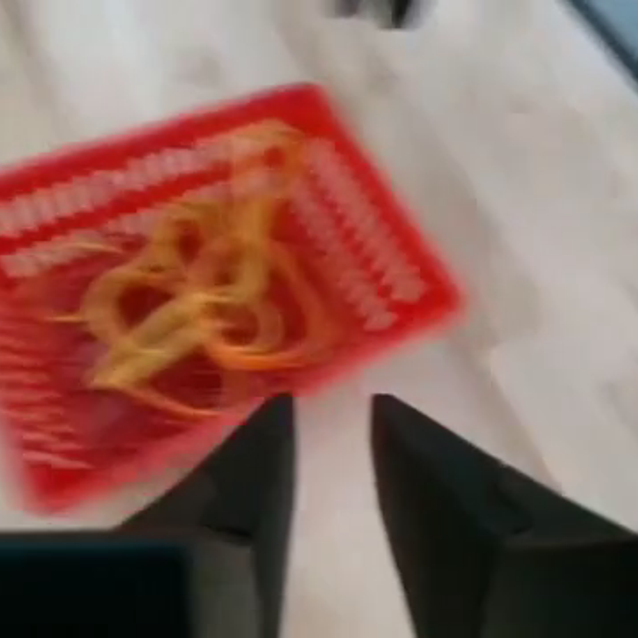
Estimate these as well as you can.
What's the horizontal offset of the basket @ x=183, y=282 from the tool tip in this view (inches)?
Left by 2.1 inches.
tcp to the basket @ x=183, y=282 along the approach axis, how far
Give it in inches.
~5.3 inches.
